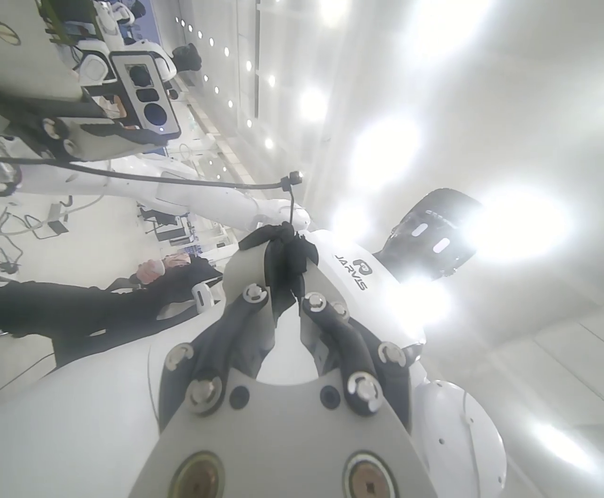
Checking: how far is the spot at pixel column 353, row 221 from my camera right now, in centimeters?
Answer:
I'd say 457.7 cm.
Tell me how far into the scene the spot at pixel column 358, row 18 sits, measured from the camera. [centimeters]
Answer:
Looks like 337.3 cm.
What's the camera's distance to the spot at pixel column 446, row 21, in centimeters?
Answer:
I'd say 275.5 cm.
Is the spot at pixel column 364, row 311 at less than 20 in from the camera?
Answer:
Yes.
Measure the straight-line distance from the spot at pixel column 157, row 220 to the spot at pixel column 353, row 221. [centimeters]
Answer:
443.2 cm or so.
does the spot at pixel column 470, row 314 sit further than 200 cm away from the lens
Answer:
Yes.
